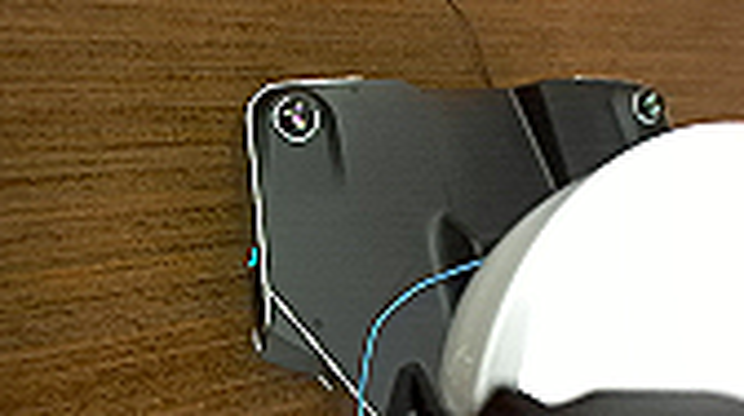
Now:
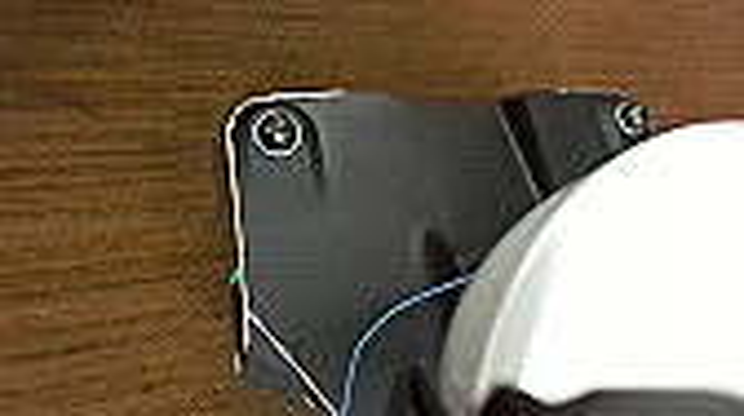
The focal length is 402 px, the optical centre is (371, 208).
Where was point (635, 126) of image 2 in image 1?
[652, 116]
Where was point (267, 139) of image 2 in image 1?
[286, 125]
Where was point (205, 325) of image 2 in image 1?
[226, 305]
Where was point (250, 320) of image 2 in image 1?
[271, 300]
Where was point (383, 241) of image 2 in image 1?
[398, 225]
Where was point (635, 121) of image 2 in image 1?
[652, 112]
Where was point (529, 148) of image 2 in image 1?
[542, 133]
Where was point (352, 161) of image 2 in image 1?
[369, 147]
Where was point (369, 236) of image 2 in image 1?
[385, 220]
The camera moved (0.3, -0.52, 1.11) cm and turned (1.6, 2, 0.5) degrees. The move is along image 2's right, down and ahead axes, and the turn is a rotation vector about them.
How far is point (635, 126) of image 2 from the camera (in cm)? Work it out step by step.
Match in image 1: (652, 116)
Lens distortion: small
With the camera's turn undone = (652, 116) rotated by (-1.6, -2, -0.5) degrees = (629, 127)
Shift in x = 629 - 635 = -6 px, too small to triangulate
Depth ≈ 62.3 cm
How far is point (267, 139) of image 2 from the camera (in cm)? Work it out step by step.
Match in image 1: (286, 125)
Lens distortion: small
With the camera's turn undone = (286, 125) rotated by (-1.6, -2, -0.5) degrees = (271, 137)
Shift in x = 271 - 267 = 4 px, too small to triangulate
Depth ≈ 46.2 cm
